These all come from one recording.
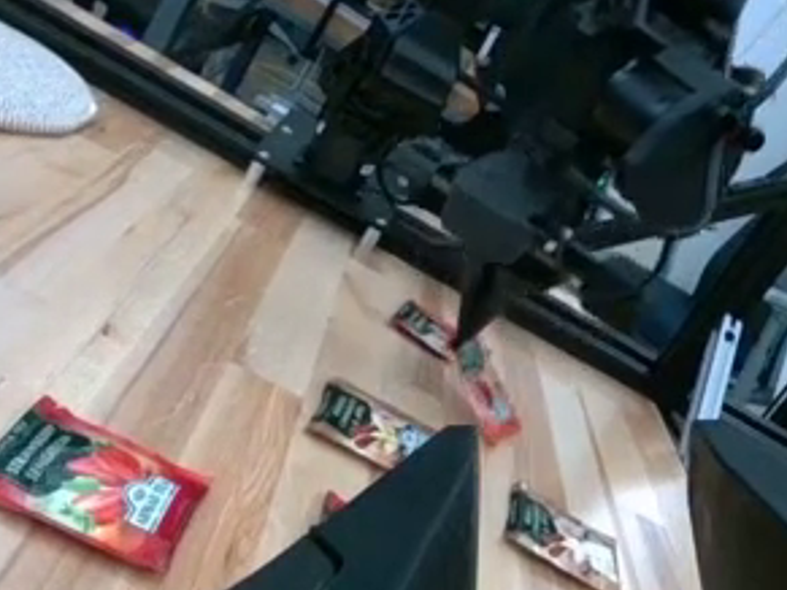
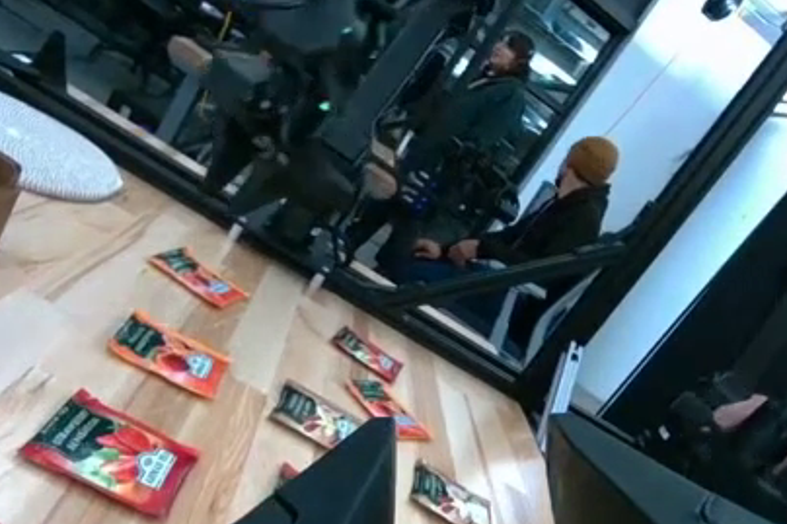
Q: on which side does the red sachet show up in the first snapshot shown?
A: left
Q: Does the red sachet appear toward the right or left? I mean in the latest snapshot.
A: left
